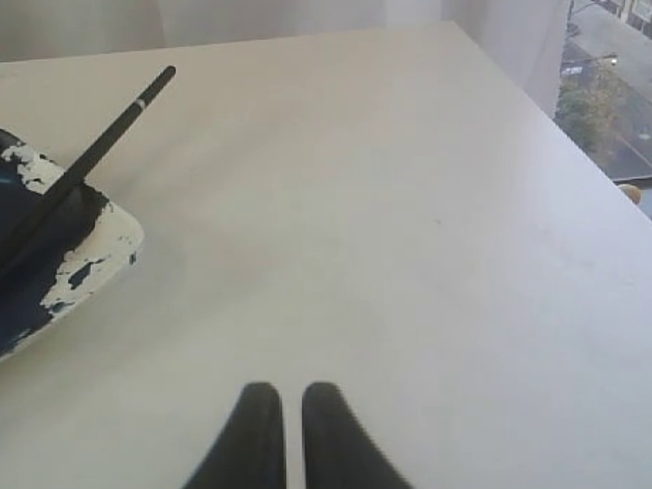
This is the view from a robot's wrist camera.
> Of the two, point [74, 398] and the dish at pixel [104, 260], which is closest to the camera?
point [74, 398]
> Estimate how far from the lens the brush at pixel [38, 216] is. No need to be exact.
around 41 cm
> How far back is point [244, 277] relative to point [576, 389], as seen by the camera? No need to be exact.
around 7 cm
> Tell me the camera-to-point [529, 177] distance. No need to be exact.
around 49 cm
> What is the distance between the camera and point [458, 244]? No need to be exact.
around 43 cm
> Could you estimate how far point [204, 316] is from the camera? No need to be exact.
around 37 cm
